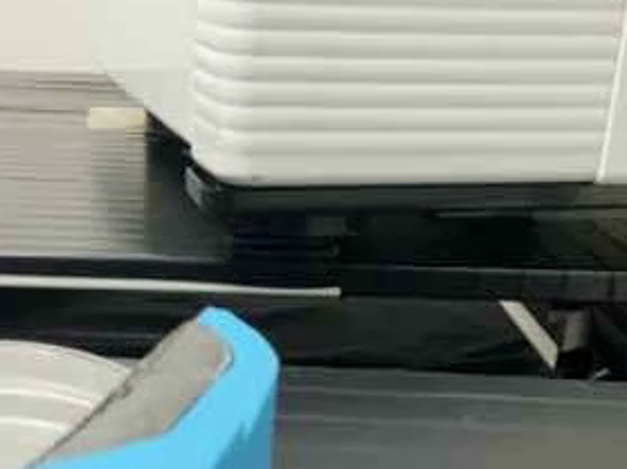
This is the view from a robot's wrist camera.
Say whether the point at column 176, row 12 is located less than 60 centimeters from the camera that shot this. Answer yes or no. yes
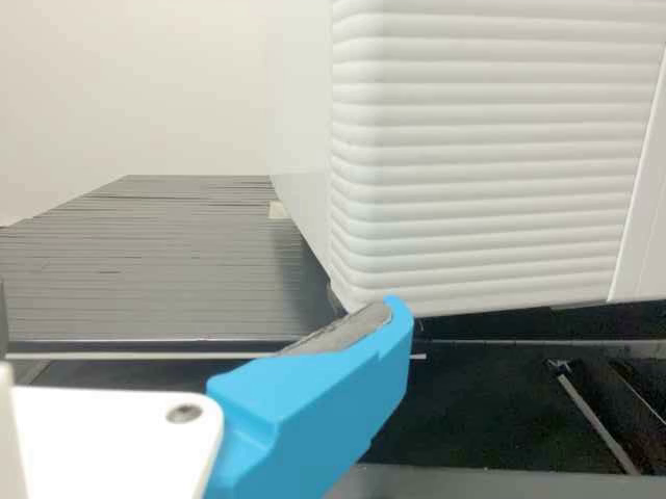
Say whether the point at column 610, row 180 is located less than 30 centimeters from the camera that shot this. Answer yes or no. yes
